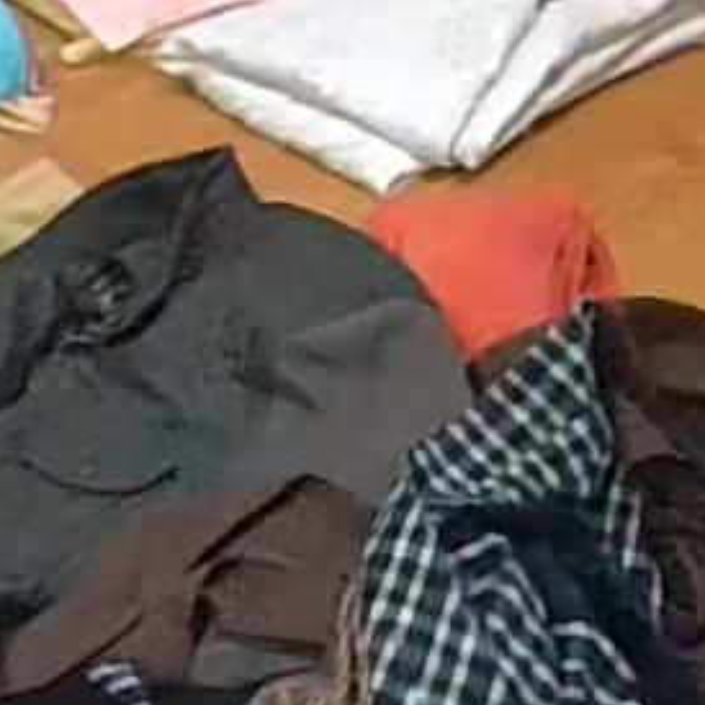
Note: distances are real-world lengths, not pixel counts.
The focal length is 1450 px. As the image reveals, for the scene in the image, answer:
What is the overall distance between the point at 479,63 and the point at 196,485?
663 millimetres

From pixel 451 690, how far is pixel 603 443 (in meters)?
0.21

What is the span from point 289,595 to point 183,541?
0.07 meters

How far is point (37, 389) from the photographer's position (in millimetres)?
947

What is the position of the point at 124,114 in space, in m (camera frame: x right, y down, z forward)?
(-0.238, -0.249, 1.522)

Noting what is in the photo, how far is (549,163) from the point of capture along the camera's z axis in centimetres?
142.9

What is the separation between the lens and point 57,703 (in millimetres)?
719

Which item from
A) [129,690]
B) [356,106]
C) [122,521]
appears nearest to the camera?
[129,690]

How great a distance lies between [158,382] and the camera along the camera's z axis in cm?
92.9

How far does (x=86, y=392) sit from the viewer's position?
0.93 m

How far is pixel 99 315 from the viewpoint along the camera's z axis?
3.316 feet

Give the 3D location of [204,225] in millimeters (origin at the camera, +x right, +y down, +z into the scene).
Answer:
(-103, -89, 1017)

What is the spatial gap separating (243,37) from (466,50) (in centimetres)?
25.7

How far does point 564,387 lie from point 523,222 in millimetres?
201

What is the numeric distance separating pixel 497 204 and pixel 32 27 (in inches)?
32.02

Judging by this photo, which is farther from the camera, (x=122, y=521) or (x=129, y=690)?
(x=122, y=521)

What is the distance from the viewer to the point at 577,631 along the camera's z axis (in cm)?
75.9

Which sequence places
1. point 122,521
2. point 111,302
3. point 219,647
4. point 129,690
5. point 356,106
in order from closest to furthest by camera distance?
point 129,690 → point 219,647 → point 122,521 → point 111,302 → point 356,106

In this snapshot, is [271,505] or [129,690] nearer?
[129,690]

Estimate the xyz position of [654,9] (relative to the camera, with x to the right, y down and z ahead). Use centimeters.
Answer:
(30.9, -35.1, 148.2)

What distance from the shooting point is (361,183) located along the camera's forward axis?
1420 mm

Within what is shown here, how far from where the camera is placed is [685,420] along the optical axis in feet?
2.78
